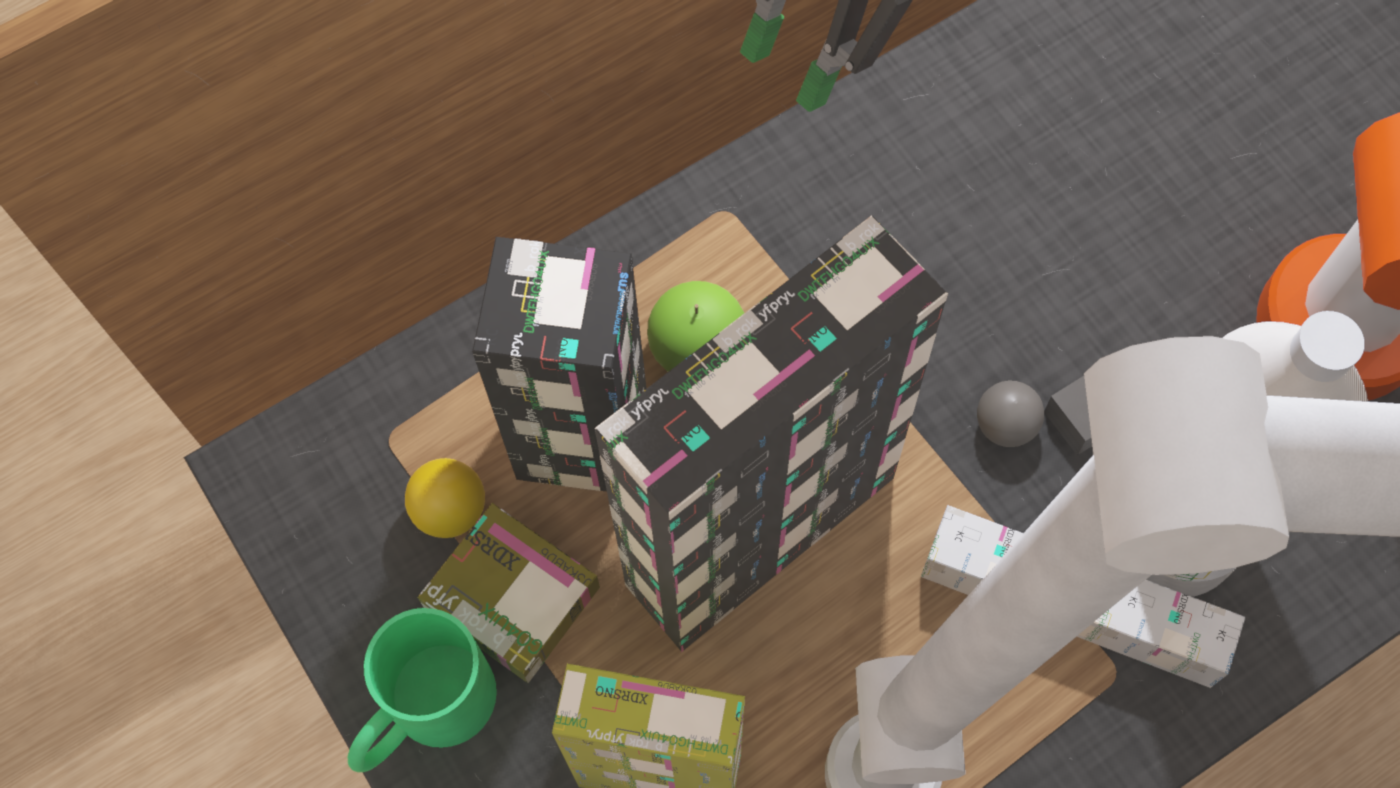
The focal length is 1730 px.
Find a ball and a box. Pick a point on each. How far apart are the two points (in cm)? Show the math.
Ball: pixel (1010, 413), depth ≈ 109.3 cm
Box: pixel (558, 354), depth ≈ 92.0 cm
Gap in the image plane ≈ 27.4 cm
Depth gap = 109.3 - 92.0 = 17.3 cm
Straight-line distance = √(gap in the image plane² + depth gap²) = √(27.4² + 17.3²) = 32.4 cm
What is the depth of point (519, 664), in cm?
104.9
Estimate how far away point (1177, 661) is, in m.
1.05
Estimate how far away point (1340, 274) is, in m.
1.06
